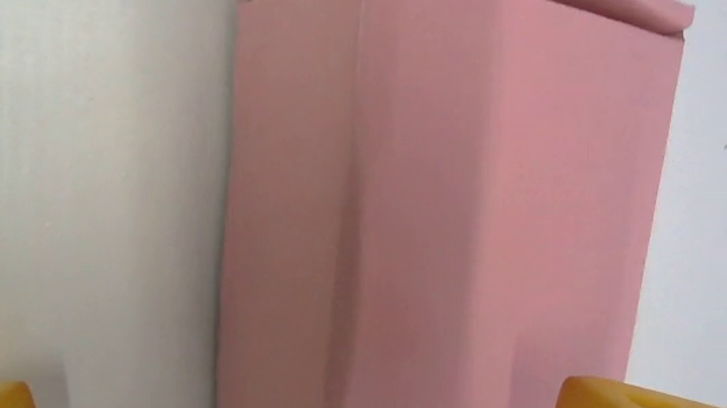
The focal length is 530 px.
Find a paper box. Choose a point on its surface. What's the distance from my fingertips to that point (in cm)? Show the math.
Where the fingertips would meet: at (299, 406), depth ≈ 9.4 cm
Paper box: at (454, 220), depth ≈ 8.6 cm
Ahead = object depth - fingertip depth = 8.6 - 9.4 = -0.8 cm
Right of the fingertips ≈ 2.5 cm
Down from the fingertips ≈ -3.3 cm
Straight-line distance = sqrt(ahead^2 + right^2 + down^2) = sqrt((-0.8)^2 + 2.5^2 + (-3.3)^2) = 4.2 cm
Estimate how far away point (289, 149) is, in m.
0.094
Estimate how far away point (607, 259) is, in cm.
10.9
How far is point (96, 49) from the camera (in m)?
0.100
